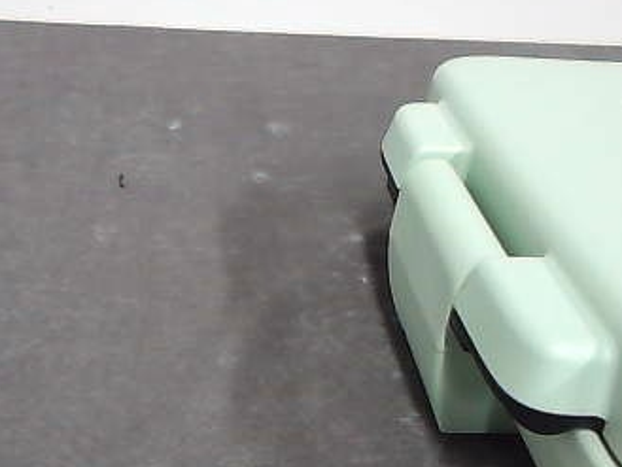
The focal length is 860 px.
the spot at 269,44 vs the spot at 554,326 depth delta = 448 mm
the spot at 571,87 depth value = 374 mm
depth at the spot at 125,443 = 284 mm
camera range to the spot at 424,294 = 303 mm
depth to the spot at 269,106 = 566 mm
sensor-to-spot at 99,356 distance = 322 mm
